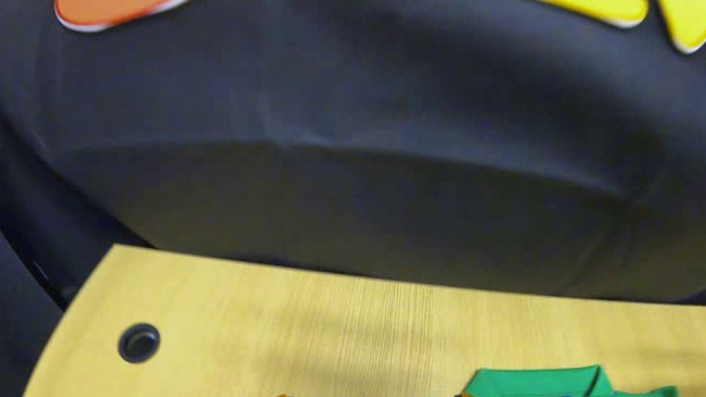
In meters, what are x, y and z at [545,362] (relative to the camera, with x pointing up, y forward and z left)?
(-0.192, 0.291, -0.208)

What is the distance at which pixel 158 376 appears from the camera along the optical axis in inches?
10.80

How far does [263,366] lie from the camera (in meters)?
0.297

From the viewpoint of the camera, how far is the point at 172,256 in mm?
428

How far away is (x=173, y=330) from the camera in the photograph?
1.075 feet

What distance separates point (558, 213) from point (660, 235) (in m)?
0.143

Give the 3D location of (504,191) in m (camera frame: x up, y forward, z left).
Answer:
(0.011, 0.280, -0.129)

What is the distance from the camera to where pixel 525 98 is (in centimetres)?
22.8

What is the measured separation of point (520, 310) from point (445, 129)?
0.857 feet

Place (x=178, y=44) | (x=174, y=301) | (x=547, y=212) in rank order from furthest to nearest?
1. (x=174, y=301)
2. (x=547, y=212)
3. (x=178, y=44)

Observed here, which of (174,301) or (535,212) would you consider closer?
(535,212)

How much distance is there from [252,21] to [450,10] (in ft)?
0.458

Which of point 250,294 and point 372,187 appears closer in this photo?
point 372,187

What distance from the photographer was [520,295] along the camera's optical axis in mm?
372

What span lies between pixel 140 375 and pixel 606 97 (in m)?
0.518

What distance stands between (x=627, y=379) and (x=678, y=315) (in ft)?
0.646

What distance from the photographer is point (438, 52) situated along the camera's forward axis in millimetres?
222

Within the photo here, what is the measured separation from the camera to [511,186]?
0.275 m

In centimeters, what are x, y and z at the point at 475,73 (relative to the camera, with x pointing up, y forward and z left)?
(10.6, 22.6, -8.3)

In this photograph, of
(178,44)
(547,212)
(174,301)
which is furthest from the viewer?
(174,301)

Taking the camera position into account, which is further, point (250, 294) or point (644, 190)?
point (250, 294)

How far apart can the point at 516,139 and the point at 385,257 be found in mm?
191

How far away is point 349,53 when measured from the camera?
23.5 cm
